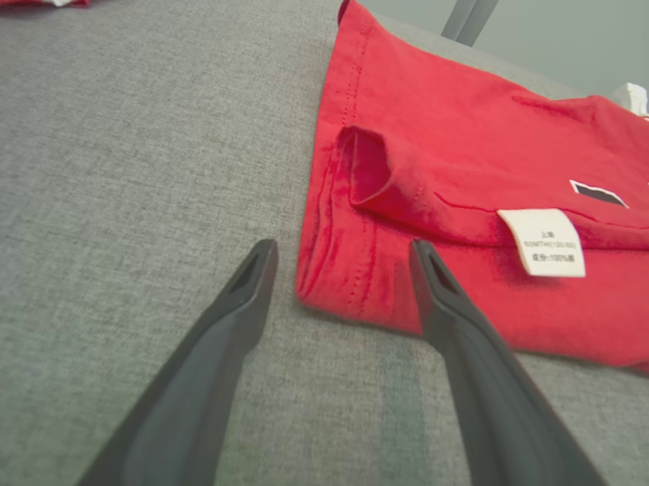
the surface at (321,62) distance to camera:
18.1 centimeters
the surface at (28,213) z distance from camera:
9.5 centimeters
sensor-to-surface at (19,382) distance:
7.6 centimeters
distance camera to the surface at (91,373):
8.1 centimeters
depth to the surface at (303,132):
14.3 centimeters
